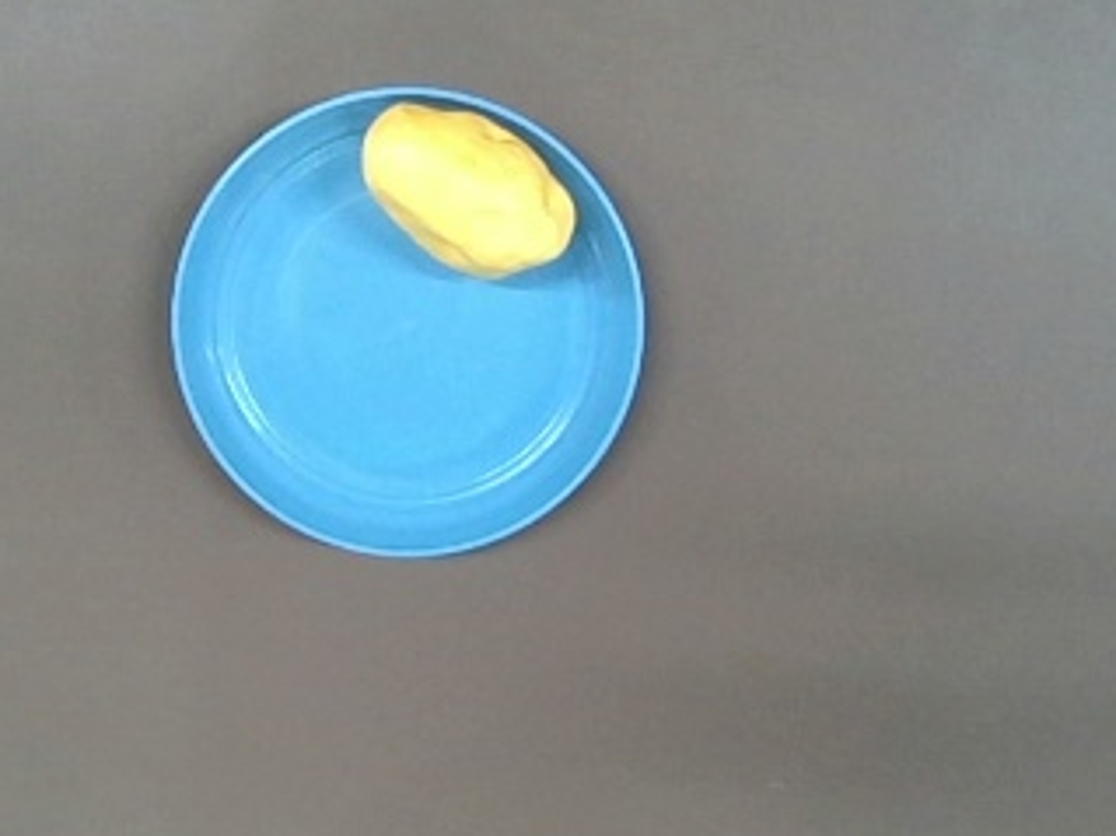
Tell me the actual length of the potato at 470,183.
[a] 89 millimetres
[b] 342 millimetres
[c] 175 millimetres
a
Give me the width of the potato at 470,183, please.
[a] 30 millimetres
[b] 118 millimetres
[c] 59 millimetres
c
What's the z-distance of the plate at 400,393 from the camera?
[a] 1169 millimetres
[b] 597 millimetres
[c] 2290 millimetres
b
